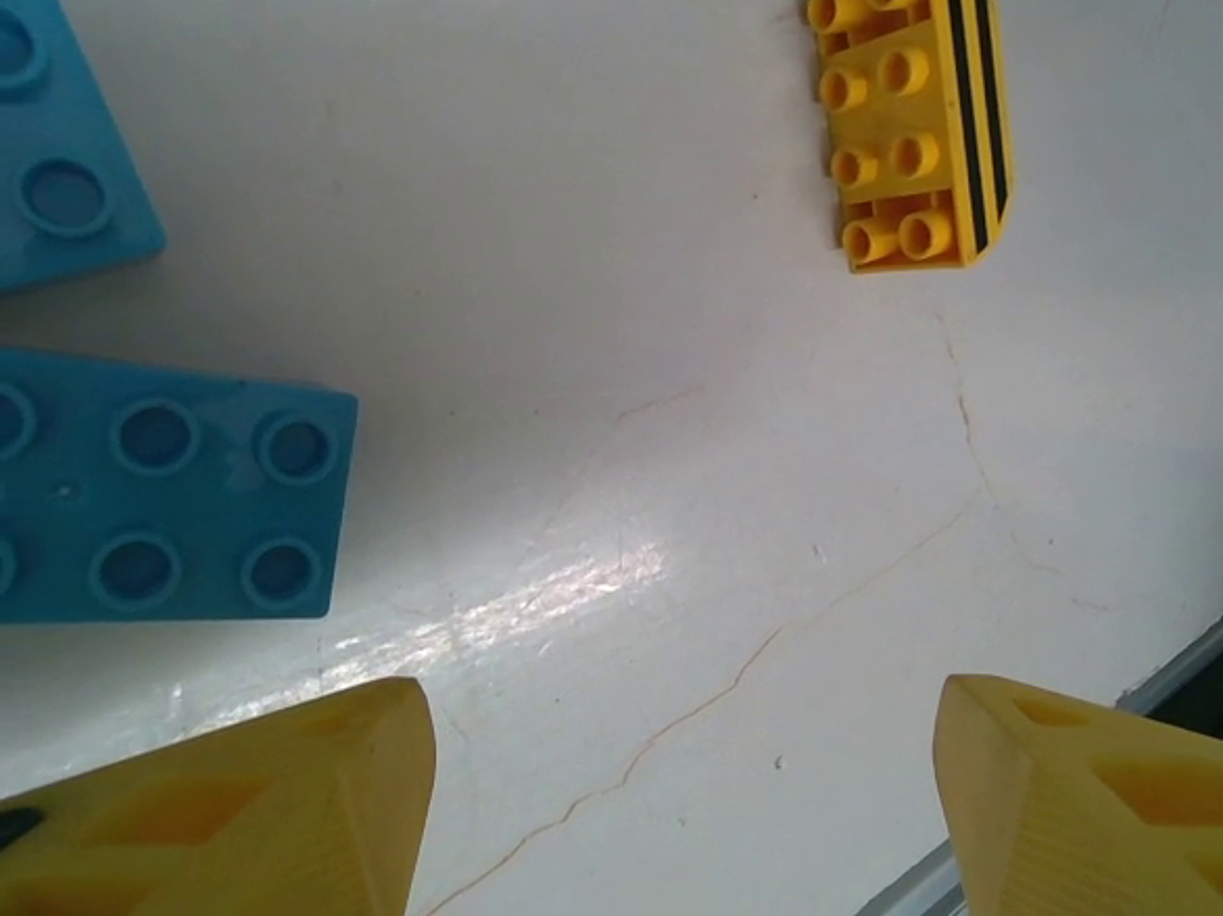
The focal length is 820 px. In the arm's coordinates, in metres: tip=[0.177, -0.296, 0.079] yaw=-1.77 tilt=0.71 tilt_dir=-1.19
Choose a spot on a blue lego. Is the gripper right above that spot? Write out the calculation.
Blue lego: pixel (170, 493)
Going straight down, the gripper lands at: (473, 591)
Gap right in the picture ≈ -0.046 m
Gap up in the picture ≈ 0.025 m
Picture right, in the arm's axes = (cos(yaw), sin(yaw)) = (cos(-1.77), sin(-1.77)) = (-0.198, -0.980)
Picture up, in the arm's axes = (-sin(yaw), cos(yaw)) = (0.980, -0.198)
Move = gap right × picture right + gap up × picture up = -0.046 × (-0.198, -0.980) + 0.025 × (0.980, -0.198) = (0.034, 0.040) m
Target = tip + move = (0.177, -0.296) + (0.034, 0.040) = (0.211, -0.256) m
Distance to move = √(0.034² + 0.040²) = 0.052 m
Lined up (within 0.02 m)? 0.052 ≥ 0.02, so no
